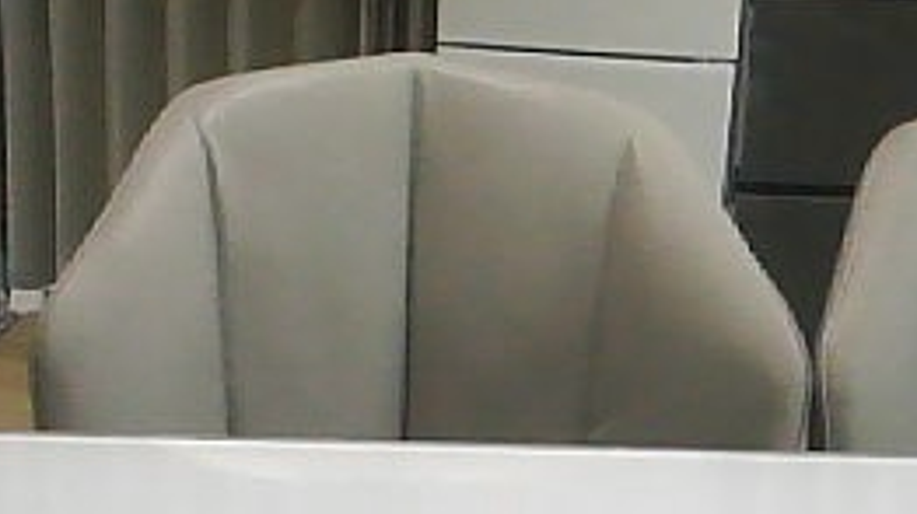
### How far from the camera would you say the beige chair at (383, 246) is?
1.178 metres

